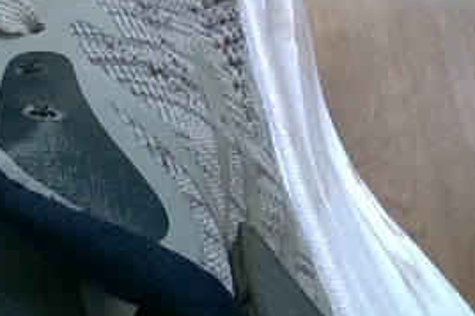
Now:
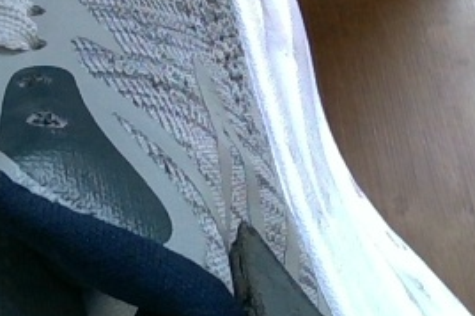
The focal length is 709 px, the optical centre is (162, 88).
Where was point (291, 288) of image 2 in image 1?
on the gripper
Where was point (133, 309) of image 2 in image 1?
on the gripper
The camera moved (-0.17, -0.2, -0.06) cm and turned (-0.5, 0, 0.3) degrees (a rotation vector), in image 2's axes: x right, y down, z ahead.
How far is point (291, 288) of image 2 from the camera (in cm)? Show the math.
Match in image 1: it moves with the camera, so can't triangulate
Depth ≈ 8.1 cm
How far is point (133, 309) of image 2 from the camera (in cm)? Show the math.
Match in image 1: it moves with the camera, so can't triangulate
Depth ≈ 8.0 cm
